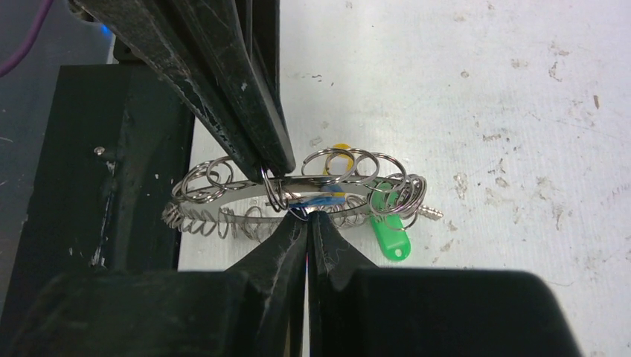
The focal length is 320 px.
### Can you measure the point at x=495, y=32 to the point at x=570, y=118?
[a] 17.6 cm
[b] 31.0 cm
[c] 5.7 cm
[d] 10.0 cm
[d] 10.0 cm

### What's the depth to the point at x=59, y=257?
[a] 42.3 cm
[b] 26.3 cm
[b] 26.3 cm

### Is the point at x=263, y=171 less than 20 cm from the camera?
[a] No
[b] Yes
[b] Yes

